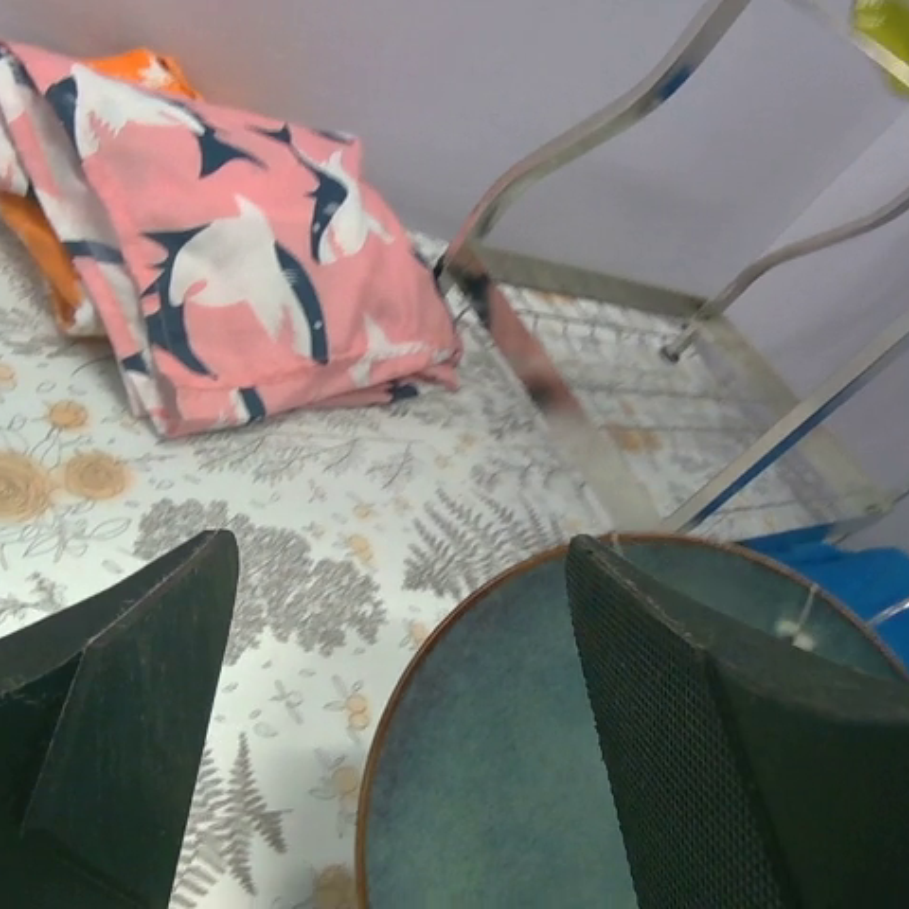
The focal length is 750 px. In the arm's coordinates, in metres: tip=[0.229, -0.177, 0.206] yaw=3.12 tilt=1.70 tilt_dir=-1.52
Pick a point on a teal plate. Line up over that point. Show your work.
Teal plate: pixel (487, 813)
Spot straight below the gripper: (121, 860)
Offset right in the image ≈ 0.104 m
Offset up in the image ≈ 0.012 m
Image right, in the arm's axes = (cos(yaw), sin(yaw)) = (cos(3.12), sin(3.12)) = (-1.000, 0.022)
Image up, in the arm's axes = (-sin(yaw), cos(yaw)) = (-0.022, -1.000)
Move = offset right × image right + offset up × image up = 0.104 × (-1.000, 0.022) + 0.012 × (-0.022, -1.000) = (-0.104, -0.010) m
Goal = tip + move = (0.229, -0.177) + (-0.104, -0.010) = (0.125, -0.187) m
Length of the move = √((-0.104)² + (-0.010)²) = 0.104 m
Lined up before moving (within 0.02 m)? 0.104 ≥ 0.02, so no
